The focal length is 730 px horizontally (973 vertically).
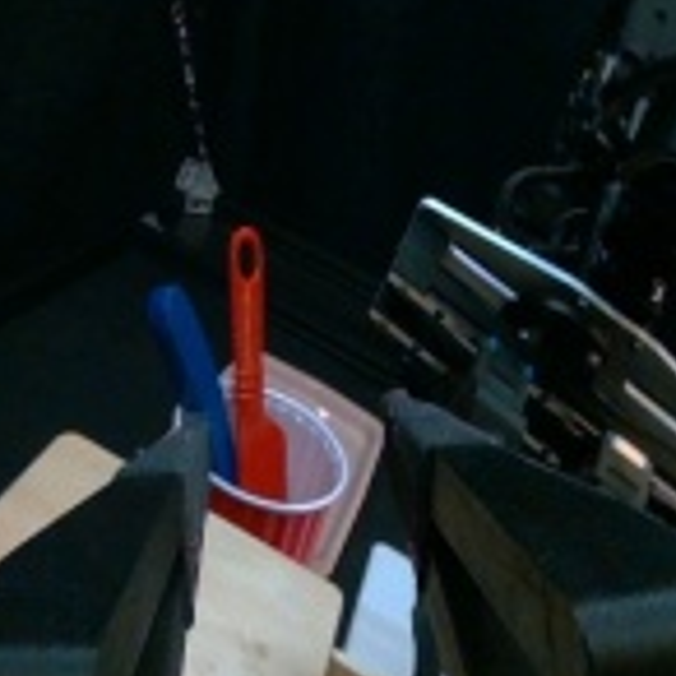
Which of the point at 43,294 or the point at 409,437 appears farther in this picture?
the point at 43,294

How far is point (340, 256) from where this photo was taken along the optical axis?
87.8cm

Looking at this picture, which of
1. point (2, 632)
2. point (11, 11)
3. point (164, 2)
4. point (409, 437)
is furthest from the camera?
point (164, 2)

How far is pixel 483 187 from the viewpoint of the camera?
82.9cm

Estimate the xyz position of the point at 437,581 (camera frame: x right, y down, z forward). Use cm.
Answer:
(1.6, 3.0, 12.3)

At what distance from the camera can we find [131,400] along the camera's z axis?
527mm

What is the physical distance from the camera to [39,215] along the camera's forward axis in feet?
1.912

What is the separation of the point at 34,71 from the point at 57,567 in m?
0.518

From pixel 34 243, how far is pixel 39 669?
0.571 m

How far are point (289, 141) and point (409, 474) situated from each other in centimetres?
75.6

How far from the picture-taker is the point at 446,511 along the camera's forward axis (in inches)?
4.43

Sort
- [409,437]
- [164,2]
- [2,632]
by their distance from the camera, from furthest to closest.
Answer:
[164,2]
[409,437]
[2,632]

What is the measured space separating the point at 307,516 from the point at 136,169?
45.3cm

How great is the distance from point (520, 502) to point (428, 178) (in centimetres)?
75.8

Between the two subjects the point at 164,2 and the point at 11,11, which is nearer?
the point at 11,11

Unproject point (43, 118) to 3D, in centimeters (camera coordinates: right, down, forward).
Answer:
(-23.5, -13.2, 55.5)

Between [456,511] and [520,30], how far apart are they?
74.5 cm

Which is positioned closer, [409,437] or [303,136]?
[409,437]

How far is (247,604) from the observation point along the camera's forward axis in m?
0.281

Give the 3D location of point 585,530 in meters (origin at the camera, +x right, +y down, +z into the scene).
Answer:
(0.030, 0.018, 0.092)

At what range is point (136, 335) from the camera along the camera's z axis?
0.595 metres

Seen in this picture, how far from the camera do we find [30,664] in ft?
0.230

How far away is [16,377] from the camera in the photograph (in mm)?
498
